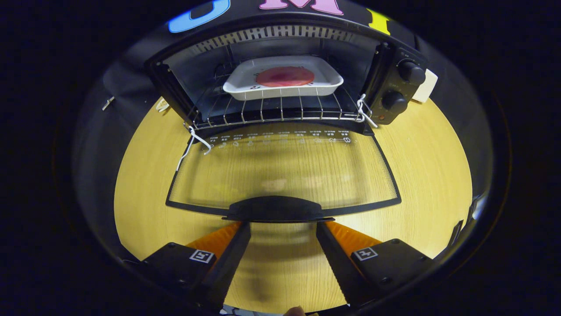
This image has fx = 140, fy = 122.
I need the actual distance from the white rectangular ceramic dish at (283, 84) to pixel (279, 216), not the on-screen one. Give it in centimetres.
17.2 cm.
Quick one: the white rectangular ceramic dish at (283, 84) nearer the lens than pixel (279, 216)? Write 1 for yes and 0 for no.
0
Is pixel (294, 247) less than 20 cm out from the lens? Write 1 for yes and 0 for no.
1
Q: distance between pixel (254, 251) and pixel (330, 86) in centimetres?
23.6 cm.
